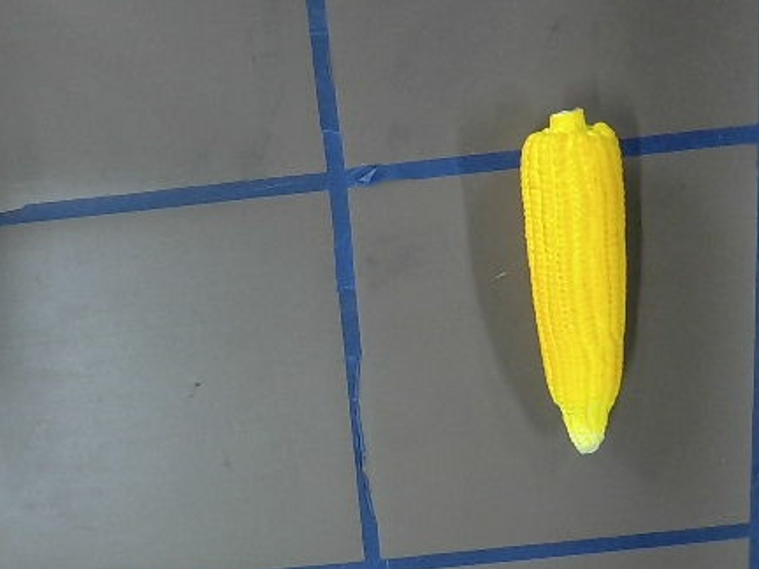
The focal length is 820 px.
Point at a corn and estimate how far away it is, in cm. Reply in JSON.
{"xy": [573, 195], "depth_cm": 40.6}
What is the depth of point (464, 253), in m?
0.460
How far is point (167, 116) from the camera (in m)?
0.441
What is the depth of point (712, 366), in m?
0.477
